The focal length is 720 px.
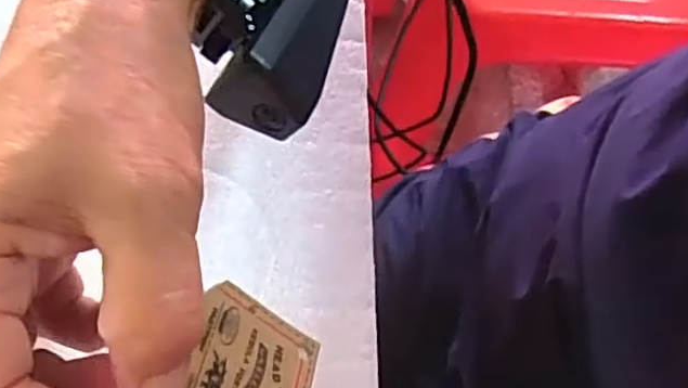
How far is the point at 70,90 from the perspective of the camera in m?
0.162

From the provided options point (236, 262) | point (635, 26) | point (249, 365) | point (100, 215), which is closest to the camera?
point (100, 215)

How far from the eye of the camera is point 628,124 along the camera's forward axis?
0.327 m

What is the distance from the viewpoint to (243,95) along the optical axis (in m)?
0.229

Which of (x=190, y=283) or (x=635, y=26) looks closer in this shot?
(x=190, y=283)

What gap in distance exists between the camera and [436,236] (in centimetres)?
42.1

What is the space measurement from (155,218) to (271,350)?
0.259 ft

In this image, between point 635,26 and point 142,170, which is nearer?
point 142,170

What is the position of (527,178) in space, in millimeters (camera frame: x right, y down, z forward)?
(93, -7, 379)

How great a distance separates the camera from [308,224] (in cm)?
28.3

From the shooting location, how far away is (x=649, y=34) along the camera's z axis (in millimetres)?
690

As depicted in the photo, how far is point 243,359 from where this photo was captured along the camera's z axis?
215mm

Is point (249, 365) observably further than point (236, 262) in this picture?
No

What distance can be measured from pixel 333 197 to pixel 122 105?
13.3 cm

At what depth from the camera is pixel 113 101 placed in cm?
16.5

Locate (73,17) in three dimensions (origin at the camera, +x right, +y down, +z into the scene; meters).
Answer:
(-0.063, -0.040, 0.168)

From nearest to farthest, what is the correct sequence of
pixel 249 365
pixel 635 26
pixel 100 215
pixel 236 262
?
pixel 100 215 < pixel 249 365 < pixel 236 262 < pixel 635 26

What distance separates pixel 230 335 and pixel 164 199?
67 mm

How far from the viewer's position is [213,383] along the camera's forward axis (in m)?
0.203

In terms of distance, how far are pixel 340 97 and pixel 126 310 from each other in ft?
0.547

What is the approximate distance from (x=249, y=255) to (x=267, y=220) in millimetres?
16

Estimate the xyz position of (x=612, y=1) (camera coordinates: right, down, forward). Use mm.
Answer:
(240, -171, 686)

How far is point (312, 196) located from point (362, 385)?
0.250 feet
